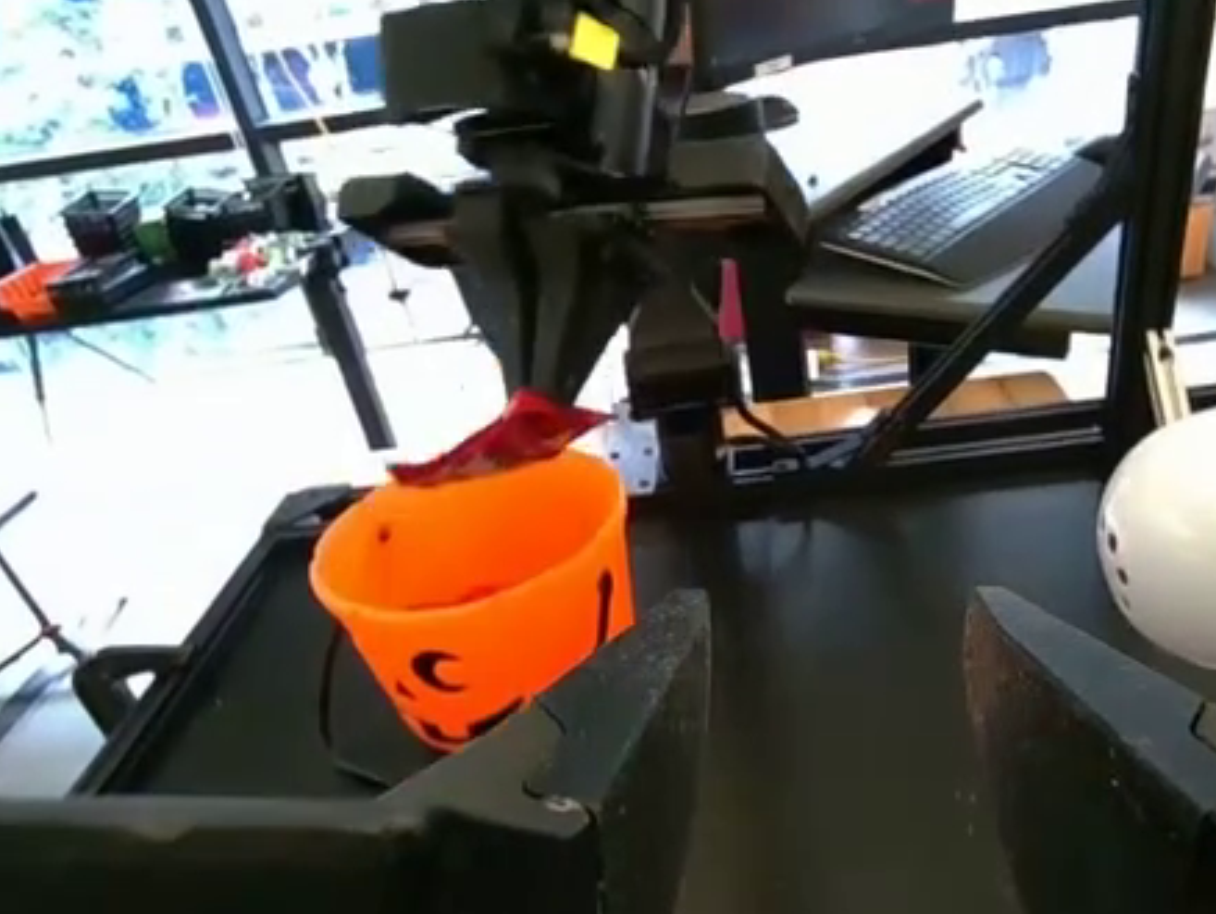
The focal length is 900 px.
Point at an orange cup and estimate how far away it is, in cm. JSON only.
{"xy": [467, 568], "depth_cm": 59.5}
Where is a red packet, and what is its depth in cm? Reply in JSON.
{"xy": [537, 429], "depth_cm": 33.6}
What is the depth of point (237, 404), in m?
3.256
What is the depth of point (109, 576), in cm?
236.9
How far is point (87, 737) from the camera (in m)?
1.845
